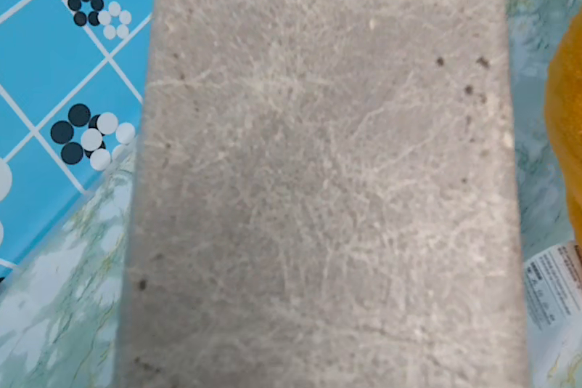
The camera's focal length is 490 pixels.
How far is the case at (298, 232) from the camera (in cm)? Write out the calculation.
Real size ≈ 6.3 cm
Edge pixels: (129, 232), (519, 232)
Size in pixels = 519 - 129 = 390 px
Depth = focal length × real size / size in pixels = 490 × 6.3 / 390 = 7.9 cm
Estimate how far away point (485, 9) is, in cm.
8.9
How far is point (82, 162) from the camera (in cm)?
58.3
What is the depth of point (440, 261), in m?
0.08
